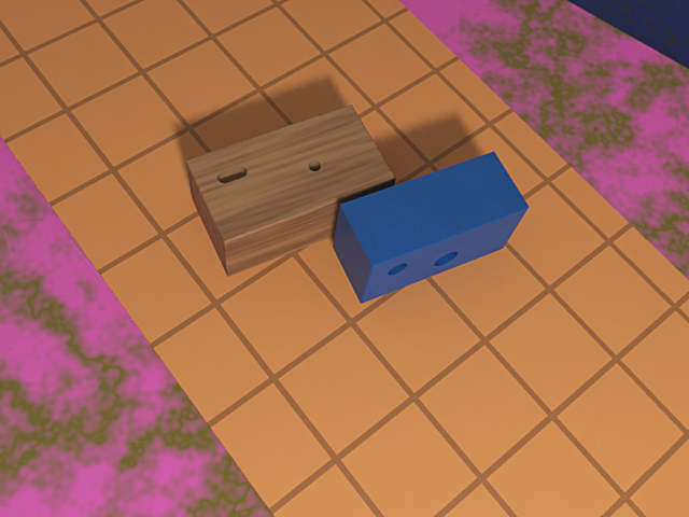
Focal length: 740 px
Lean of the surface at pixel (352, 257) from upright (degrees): 0
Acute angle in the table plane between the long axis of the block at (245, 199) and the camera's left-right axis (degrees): 26
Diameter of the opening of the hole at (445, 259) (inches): 0.4
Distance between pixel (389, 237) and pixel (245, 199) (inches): 2.3
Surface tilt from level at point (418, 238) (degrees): 0
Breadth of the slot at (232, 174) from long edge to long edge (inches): 0.2
